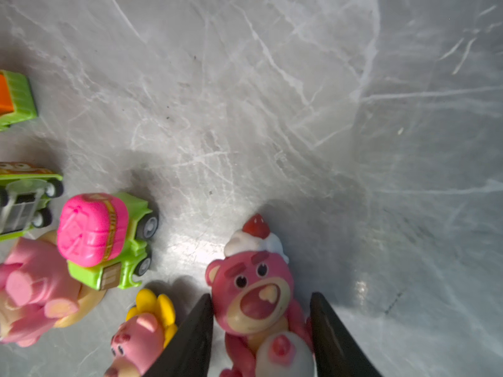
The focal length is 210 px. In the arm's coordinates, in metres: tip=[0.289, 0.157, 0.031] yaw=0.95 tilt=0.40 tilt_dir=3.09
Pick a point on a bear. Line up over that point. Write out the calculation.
Bear: pixel (254, 294)
Going straight down, the gripper lands at: (259, 302)
Gap right in the picture ≈ 0.002 m
Gap up in the picture ≈ 0.011 m
Picture right, in the arm's axes = (cos(yaw), sin(yaw)) = (cos(0.95), sin(0.95)) = (0.582, 0.813)
Picture up, in the arm's axes = (-sin(yaw), cos(yaw)) = (-0.813, 0.582)
Move = gap right × picture right + gap up × picture up = 0.002 × (0.582, 0.813) + 0.011 × (-0.813, 0.582) = (-0.008, 0.008) m
Target = tip + move = (0.289, 0.157) + (-0.008, 0.008) = (0.281, 0.165) m
Length of the move = √((-0.008)² + 0.008²) = 0.011 m
Lined up before the move (within 0.02 m)? 0.011 < 0.02, so yes
